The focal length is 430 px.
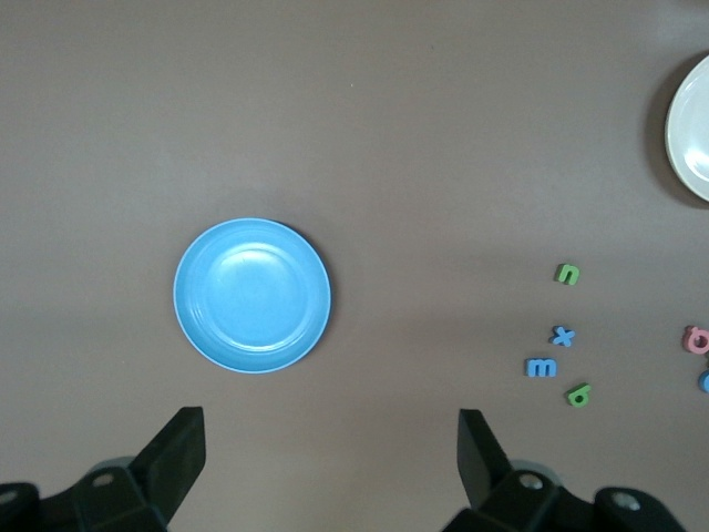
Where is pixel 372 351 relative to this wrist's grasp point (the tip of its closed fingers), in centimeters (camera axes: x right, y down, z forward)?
(3.0, 4.6, 41.1)

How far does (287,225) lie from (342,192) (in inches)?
3.28

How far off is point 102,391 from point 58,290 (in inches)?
5.85

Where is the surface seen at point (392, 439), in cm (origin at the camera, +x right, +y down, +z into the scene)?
(4.8, 23.2, 59.0)

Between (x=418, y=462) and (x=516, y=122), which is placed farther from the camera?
(x=418, y=462)

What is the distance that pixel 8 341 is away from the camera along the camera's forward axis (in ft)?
1.890

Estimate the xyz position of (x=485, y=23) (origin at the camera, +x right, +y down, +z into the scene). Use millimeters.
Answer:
(157, -304, 525)

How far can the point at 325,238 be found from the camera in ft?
1.831

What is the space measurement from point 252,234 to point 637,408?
0.572m

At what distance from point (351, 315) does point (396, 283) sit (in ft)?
0.237

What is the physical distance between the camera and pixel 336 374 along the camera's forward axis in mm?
579

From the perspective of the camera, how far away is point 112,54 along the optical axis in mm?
531

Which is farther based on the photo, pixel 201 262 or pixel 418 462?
pixel 418 462

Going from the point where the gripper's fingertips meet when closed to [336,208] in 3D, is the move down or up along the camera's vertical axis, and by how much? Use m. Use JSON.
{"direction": "up", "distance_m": 0.142}

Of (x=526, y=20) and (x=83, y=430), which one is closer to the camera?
(x=526, y=20)

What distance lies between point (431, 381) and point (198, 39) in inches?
20.92

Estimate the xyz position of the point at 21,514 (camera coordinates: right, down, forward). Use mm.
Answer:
(-73, 53, 93)

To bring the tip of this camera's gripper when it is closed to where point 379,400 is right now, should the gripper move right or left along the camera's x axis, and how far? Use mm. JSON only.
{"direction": "right", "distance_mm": 39}

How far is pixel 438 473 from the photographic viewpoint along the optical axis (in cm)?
59.6

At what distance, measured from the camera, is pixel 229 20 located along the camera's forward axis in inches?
20.72

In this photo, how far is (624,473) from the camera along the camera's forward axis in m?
0.596

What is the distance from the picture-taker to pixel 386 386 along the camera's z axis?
581 millimetres

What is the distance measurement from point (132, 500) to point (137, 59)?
0.584 meters

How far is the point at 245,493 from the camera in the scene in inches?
23.69

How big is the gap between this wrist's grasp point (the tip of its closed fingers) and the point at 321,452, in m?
0.471
